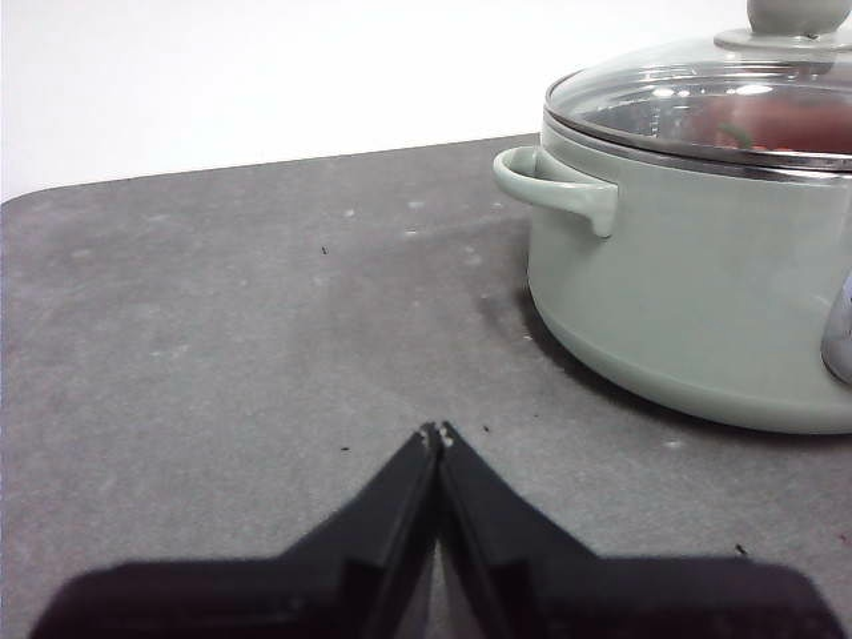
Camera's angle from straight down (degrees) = 59
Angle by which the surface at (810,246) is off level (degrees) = 87
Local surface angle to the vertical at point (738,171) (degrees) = 20
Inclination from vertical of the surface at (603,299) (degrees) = 0
